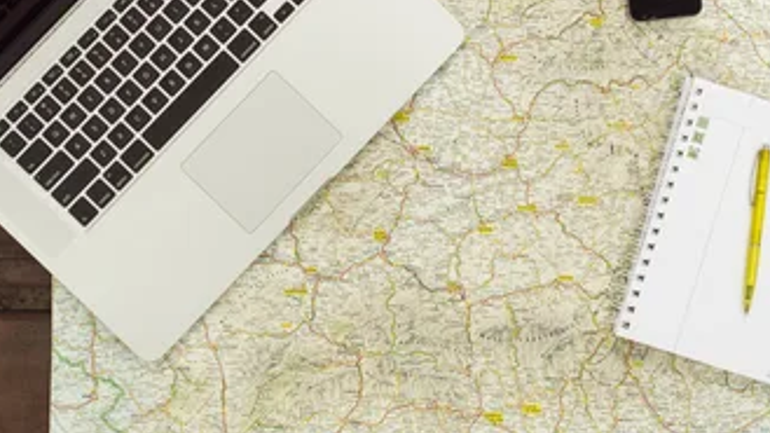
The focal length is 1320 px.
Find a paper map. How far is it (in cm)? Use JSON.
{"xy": [534, 197], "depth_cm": 108.9}
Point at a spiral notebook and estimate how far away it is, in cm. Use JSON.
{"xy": [719, 235], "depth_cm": 107.5}
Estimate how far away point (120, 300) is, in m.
1.048
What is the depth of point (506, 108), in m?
1.089
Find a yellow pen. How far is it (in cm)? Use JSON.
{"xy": [757, 221], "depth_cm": 106.7}
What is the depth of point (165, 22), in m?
1.045
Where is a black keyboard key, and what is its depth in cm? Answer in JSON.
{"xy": [190, 101], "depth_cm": 104.5}
